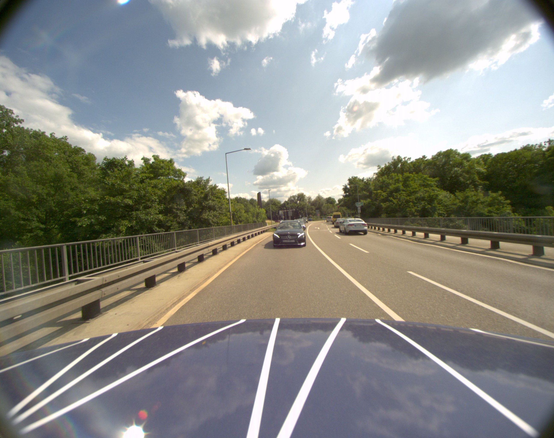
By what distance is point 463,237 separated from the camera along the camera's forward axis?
853cm

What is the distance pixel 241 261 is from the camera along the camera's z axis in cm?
798

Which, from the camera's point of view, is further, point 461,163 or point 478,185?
point 461,163

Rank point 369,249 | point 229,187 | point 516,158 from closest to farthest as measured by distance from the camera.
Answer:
point 369,249 < point 229,187 < point 516,158

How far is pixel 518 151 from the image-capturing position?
43.6 meters

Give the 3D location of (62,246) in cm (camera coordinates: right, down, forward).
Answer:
(-2082, 239, 1878)

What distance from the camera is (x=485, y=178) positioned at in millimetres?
49465

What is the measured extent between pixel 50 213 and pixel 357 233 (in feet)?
113

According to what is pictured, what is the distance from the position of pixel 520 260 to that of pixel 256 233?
1362cm

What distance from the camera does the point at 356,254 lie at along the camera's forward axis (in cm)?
876

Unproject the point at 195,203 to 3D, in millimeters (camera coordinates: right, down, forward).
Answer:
(-8482, -1806, 19973)

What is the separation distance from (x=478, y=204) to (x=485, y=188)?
81.1 ft

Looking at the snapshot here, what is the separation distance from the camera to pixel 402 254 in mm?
8408

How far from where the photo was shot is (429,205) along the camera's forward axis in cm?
3004

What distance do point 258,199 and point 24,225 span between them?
57.8 m

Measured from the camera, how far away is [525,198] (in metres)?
40.0

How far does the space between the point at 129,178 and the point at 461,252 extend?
71.3 ft

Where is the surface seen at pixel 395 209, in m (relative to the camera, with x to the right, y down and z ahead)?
(19.08, -1.89, 31.51)

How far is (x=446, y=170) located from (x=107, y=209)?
61046mm

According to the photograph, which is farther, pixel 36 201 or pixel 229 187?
pixel 36 201

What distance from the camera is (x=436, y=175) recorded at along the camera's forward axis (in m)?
47.0

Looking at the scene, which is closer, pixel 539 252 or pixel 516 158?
pixel 539 252

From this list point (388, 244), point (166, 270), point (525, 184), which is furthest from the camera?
point (525, 184)
